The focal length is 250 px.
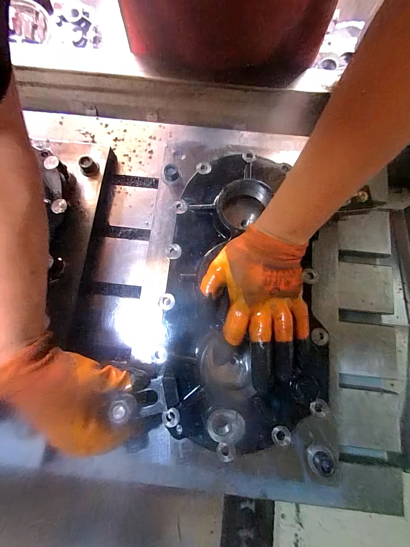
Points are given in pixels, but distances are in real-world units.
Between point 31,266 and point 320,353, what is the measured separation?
1.153 feet

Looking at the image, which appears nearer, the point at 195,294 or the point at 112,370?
the point at 112,370

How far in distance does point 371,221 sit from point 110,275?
460 millimetres

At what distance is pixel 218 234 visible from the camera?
0.36 m

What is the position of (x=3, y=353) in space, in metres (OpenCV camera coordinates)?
(-0.181, 0.072, 0.225)

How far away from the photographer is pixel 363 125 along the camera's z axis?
214mm

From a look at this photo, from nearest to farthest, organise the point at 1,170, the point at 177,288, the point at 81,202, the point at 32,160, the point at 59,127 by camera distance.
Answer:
the point at 1,170, the point at 32,160, the point at 177,288, the point at 81,202, the point at 59,127

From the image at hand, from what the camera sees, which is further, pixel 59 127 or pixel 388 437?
pixel 59 127

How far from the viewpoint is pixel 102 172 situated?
43.1 centimetres

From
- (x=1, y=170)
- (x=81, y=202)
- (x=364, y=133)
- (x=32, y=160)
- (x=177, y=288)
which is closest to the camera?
(x=364, y=133)

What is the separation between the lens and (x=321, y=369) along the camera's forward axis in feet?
1.04

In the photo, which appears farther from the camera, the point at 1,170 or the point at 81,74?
the point at 81,74

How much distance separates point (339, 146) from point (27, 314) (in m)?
0.34

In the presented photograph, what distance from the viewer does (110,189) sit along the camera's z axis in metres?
0.45

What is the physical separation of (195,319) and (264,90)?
580 mm

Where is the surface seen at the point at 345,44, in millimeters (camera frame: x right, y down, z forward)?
(669, -1090, 1188)

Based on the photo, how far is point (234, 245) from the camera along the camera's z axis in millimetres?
299

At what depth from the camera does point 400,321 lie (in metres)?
0.51

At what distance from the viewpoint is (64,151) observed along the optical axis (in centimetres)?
43.2

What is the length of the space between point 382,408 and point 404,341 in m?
0.19

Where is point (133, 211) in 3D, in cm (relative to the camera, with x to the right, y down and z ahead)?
(-12.7, -11.1, 44.4)

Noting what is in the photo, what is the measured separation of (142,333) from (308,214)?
13.56 inches

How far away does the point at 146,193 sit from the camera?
1.452 feet
